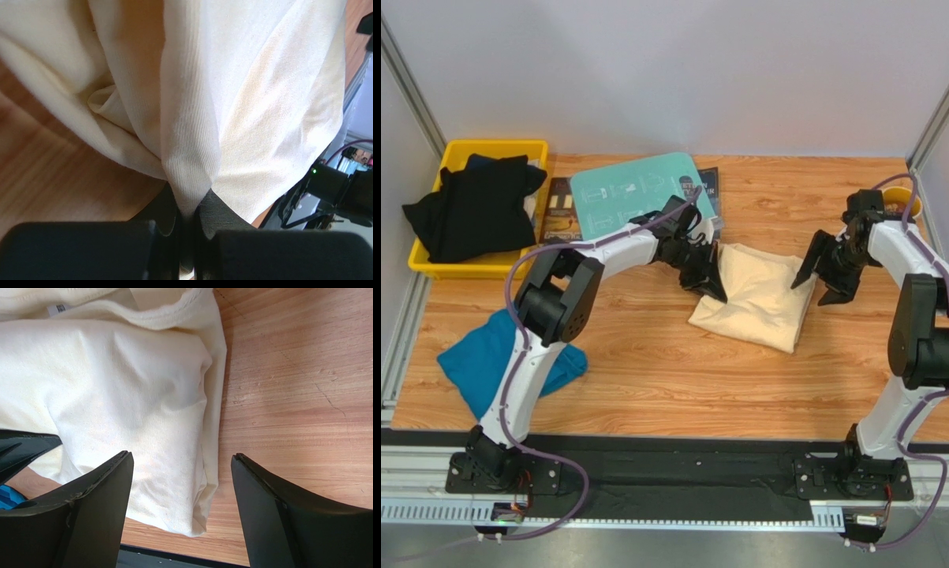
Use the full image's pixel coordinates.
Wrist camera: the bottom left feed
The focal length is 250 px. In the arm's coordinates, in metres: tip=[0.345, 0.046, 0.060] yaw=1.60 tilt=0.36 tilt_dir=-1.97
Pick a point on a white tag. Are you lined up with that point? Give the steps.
White tag: at (57, 309)
Where the gripper would land: (190, 437)
Gap right in the image: about -0.099 m
Gap up in the image: about 0.063 m
Image right, in the arm's axes = (cos(yaw), sin(yaw)) = (cos(1.60), sin(1.60)) = (-0.029, 1.000)
Image up, in the arm's axes = (-sin(yaw), cos(yaw)) = (-1.000, -0.029)
Move = gap right * image right + gap up * image up = -0.099 * (-0.029, 1.000) + 0.063 * (-1.000, -0.029) = (-0.060, -0.101) m
Goal = tip + move = (0.345, 0.046) + (-0.060, -0.101) = (0.285, -0.055) m
Distance to move = sqrt((-0.060)^2 + (-0.101)^2) = 0.117 m
Lined up (within 0.02 m)? 0.117 >= 0.02, so no
